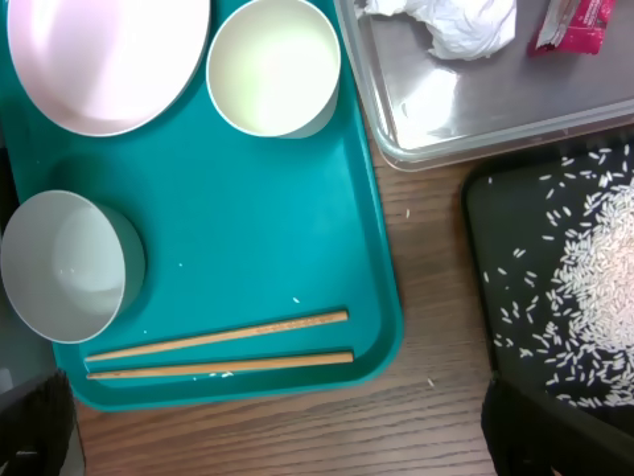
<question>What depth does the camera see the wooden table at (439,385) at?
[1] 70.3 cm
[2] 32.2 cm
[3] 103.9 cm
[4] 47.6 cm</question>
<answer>2</answer>
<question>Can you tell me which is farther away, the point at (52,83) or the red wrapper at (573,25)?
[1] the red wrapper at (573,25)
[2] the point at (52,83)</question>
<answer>2</answer>
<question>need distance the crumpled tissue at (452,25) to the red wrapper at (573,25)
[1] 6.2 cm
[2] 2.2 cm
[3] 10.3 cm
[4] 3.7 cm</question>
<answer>1</answer>
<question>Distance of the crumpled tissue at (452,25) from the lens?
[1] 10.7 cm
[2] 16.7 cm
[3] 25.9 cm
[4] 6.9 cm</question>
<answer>3</answer>
